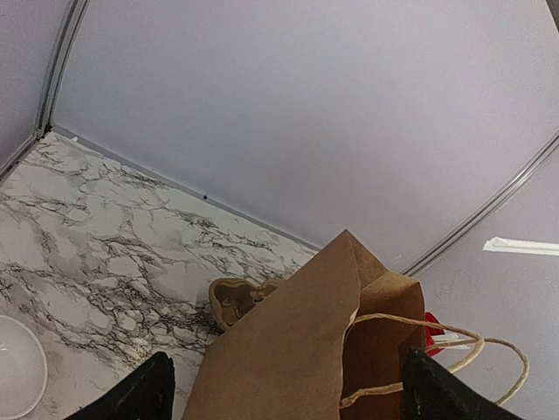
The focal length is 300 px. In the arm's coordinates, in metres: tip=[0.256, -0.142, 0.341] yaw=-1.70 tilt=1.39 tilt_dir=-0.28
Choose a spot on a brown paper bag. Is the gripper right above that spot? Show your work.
Brown paper bag: pixel (286, 363)
Going straight down, the gripper lands: below the image
Offset right in the image ≈ 0.072 m
Offset up in the image ≈ 0.054 m
Image right, in the arm's axes = (cos(yaw), sin(yaw)) = (cos(-1.70), sin(-1.70)) = (-0.129, -0.992)
Image up, in the arm's axes = (-sin(yaw), cos(yaw)) = (0.992, -0.129)
Move = offset right × image right + offset up × image up = 0.072 × (-0.129, -0.992) + 0.054 × (0.992, -0.129) = (0.044, -0.078) m
New position = tip + move = (0.256, -0.142) + (0.044, -0.078) = (0.300, -0.220) m
Distance to move = √(0.044² + (-0.078)²) = 0.090 m
Lined up (within 0.02 m)? 0.090 ≥ 0.02, so no
